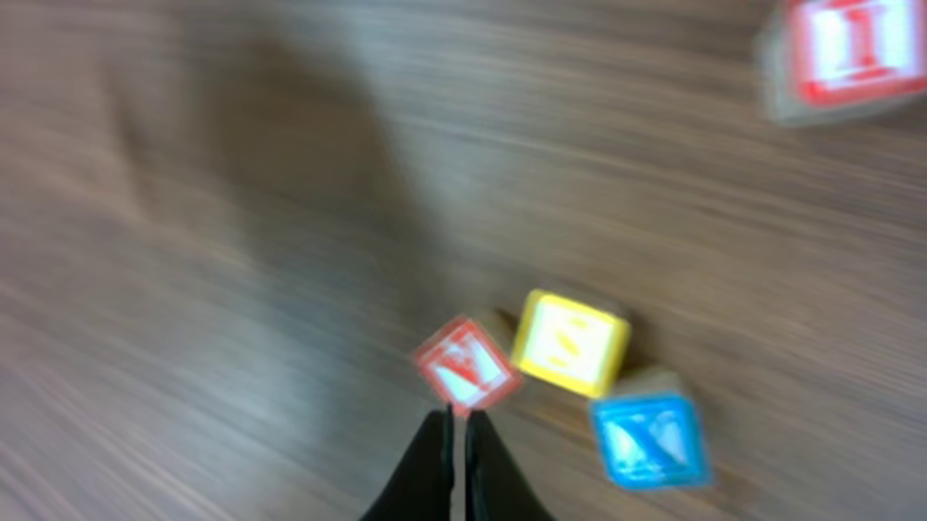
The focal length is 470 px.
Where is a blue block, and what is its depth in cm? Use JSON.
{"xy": [648, 429], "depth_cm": 15.4}
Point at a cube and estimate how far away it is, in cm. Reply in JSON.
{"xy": [571, 340], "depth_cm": 16.2}
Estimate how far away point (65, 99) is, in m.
0.285
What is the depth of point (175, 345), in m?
0.268
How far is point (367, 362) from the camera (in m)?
0.225
